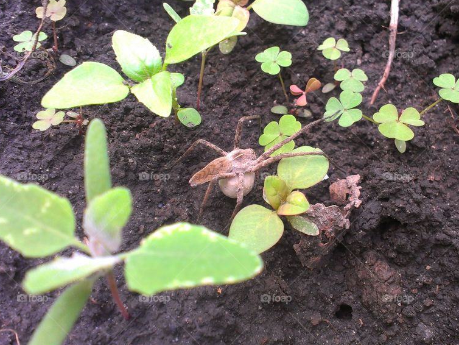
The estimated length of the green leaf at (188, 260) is 0.7 in.
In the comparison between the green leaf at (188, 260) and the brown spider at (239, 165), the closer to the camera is the green leaf.
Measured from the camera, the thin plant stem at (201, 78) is 4.3 in away.
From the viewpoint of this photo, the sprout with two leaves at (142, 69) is 3.7 in away.
